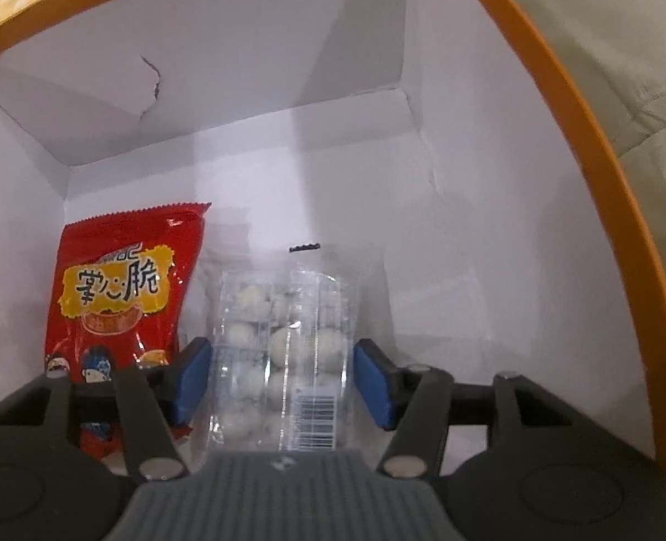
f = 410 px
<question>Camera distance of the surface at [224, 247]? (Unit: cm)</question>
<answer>19.4cm.</answer>
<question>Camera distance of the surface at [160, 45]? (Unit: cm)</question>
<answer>15.4cm.</answer>
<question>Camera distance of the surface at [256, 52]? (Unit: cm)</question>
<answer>17.3cm.</answer>
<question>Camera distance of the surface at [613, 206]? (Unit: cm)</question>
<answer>7.2cm.</answer>
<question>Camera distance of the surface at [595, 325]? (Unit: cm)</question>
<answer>8.6cm.</answer>
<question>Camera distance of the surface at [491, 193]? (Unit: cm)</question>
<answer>13.8cm.</answer>
